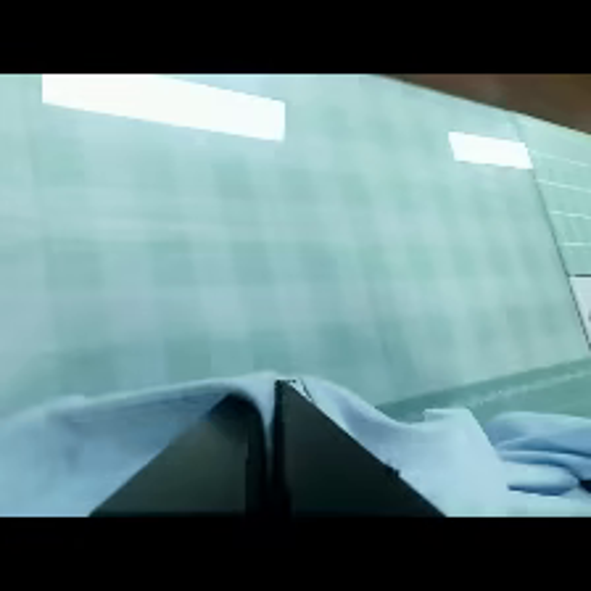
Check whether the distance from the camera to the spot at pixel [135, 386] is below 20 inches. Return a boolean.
True
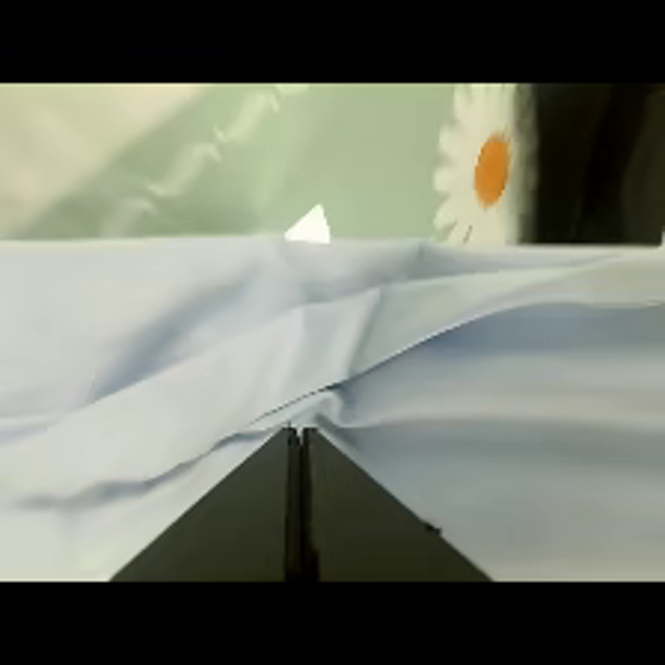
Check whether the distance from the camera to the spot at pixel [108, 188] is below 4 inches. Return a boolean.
False
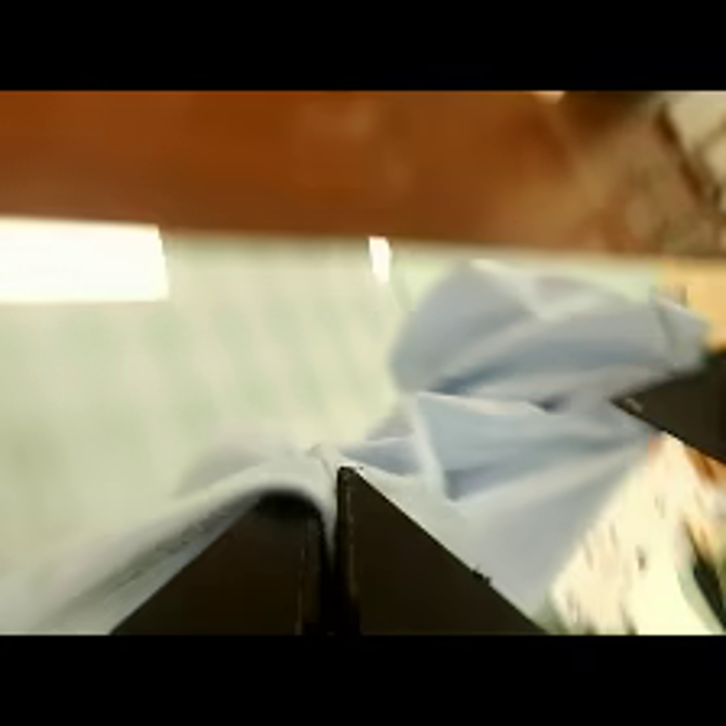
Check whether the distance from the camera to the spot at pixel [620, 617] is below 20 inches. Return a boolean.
False
